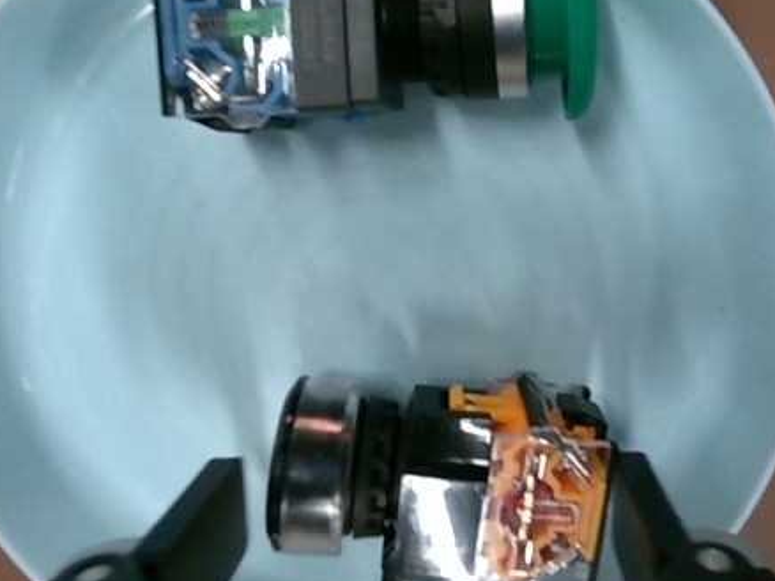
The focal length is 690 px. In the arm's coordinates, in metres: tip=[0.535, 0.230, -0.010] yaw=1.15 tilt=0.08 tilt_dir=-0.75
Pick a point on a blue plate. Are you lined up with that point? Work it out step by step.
Blue plate: pixel (7, 367)
Where the gripper would land: (431, 474)
Offset right in the image ~ -0.095 m
Offset up in the image ~ 0.031 m
Image right, in the arm's axes = (cos(yaw), sin(yaw)) = (cos(1.15), sin(1.15)) = (0.408, 0.913)
Image up, in the arm's axes = (-sin(yaw), cos(yaw)) = (-0.913, 0.408)
Move = offset right * image right + offset up * image up = -0.095 * (0.408, 0.913) + 0.031 * (-0.913, 0.408) = (-0.067, -0.074) m
New position = tip + move = (0.535, 0.230) + (-0.067, -0.074) = (0.468, 0.156) m
Length of the move = sqrt((-0.067)**2 + (-0.074)**2) = 0.100 m
Lined up (within 0.02 m)? 0.100 >= 0.02, so no
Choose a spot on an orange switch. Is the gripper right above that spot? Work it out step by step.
Orange switch: pixel (443, 482)
Where the gripper would land: (431, 474)
Offset right in the image ~ 0.006 m
Offset up in the image ~ 0.015 m
Image right, in the arm's axes = (cos(yaw), sin(yaw)) = (cos(1.15), sin(1.15)) = (0.408, 0.913)
Image up, in the arm's axes = (-sin(yaw), cos(yaw)) = (-0.913, 0.408)
Move = offset right * image right + offset up * image up = 0.006 * (0.408, 0.913) + 0.015 * (-0.913, 0.408) = (-0.011, 0.012) m
New position = tip + move = (0.535, 0.230) + (-0.011, 0.012) = (0.524, 0.242) m
Length of the move = sqrt((-0.011)**2 + 0.012**2) = 0.016 m
Lined up (within 0.02 m)? 0.016 < 0.02, so yes
